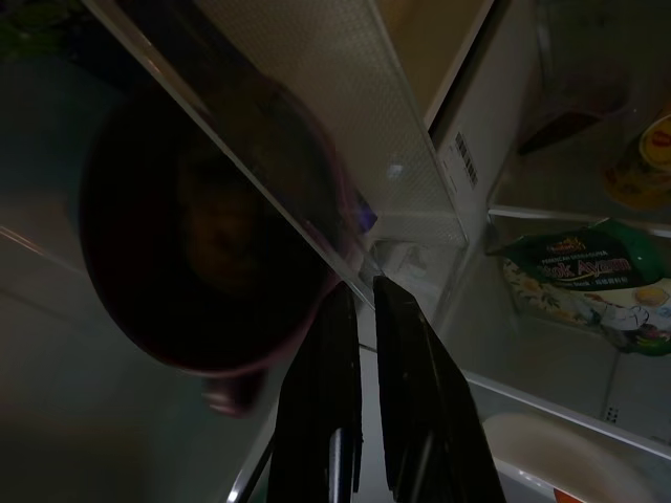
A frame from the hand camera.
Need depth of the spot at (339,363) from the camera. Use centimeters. 7.7 cm
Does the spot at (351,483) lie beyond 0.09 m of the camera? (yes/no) no
